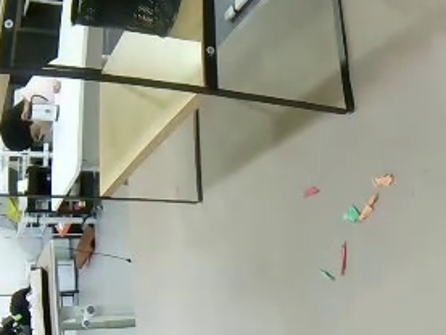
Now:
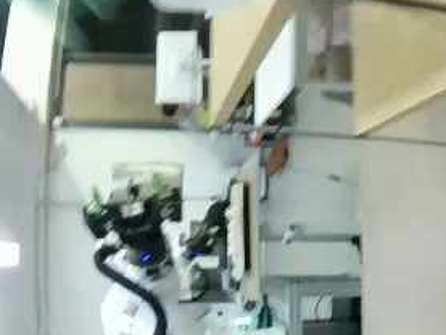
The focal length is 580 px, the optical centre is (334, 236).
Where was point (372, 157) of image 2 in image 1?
[136, 221]
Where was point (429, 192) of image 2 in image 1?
[177, 249]
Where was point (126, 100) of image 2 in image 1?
out of view
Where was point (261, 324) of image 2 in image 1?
out of view
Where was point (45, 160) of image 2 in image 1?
out of view
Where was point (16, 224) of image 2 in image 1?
out of view
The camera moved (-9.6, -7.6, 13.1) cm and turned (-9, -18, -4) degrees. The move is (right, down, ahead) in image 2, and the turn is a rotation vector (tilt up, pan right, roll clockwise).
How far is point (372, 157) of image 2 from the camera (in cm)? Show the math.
Same point in image 1: (136, 221)
Lens distortion: too large to triangulate
Depth ≈ 109.7 cm
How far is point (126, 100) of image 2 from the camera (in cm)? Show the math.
Same point in image 1: out of view, so can't triangulate
Depth ≈ 561.2 cm
